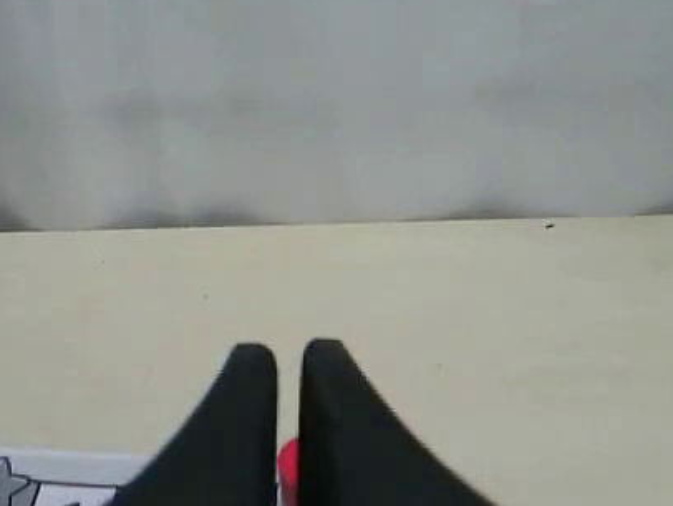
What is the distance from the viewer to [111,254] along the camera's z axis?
2.148 ft

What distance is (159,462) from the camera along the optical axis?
0.082 meters

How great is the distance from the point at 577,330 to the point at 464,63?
0.199m

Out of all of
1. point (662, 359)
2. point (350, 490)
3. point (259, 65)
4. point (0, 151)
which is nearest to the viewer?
point (350, 490)

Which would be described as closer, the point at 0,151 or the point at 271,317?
the point at 271,317

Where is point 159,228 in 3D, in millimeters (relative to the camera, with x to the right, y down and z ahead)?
(-150, -21, 684)

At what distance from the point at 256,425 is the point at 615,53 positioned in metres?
0.556

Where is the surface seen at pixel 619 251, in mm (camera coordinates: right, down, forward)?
(209, -2, 636)

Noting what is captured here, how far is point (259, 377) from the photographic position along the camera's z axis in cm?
10.3

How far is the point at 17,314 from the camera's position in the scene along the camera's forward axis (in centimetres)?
60.0

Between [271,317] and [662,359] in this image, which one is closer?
[662,359]

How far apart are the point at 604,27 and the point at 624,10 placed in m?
0.016

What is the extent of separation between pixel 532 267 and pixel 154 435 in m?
0.300

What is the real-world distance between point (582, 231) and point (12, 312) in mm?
442

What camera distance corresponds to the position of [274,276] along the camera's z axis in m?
0.626

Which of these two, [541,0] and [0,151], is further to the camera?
[0,151]

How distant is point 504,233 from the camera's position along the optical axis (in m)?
0.660

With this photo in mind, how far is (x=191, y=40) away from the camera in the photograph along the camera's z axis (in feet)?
1.884

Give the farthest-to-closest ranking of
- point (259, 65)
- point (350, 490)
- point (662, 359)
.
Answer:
1. point (259, 65)
2. point (662, 359)
3. point (350, 490)

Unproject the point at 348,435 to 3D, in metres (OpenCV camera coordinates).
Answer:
(0.001, 0.019, 0.089)

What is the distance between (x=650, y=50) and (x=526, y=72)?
0.269ft

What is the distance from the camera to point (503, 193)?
25.98 inches

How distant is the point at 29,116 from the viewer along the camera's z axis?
24.15 inches
